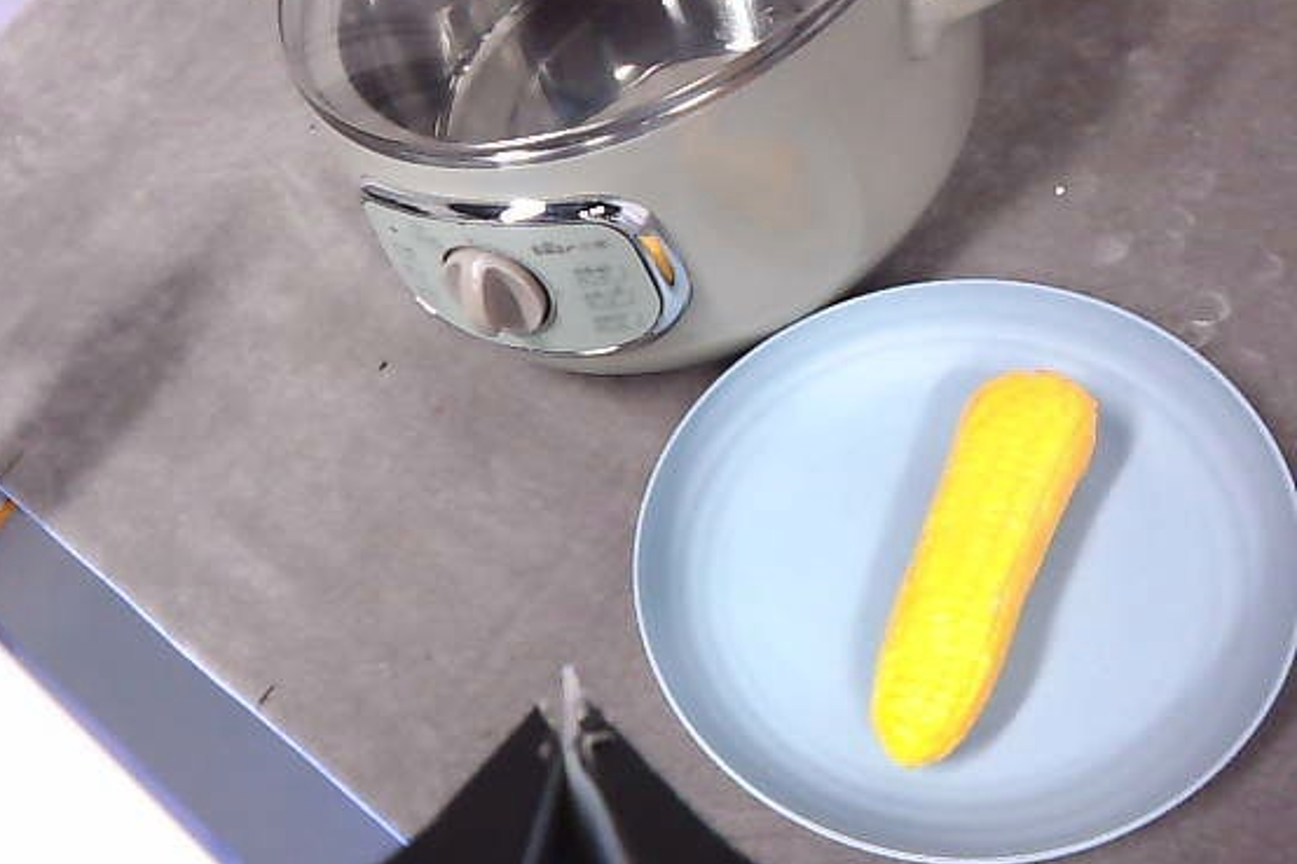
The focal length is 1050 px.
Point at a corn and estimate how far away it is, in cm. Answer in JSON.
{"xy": [1024, 441], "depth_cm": 32.4}
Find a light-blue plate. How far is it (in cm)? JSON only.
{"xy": [790, 492], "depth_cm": 38.3}
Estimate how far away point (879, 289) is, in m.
0.413
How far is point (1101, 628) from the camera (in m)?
0.328
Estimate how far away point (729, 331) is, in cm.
38.0
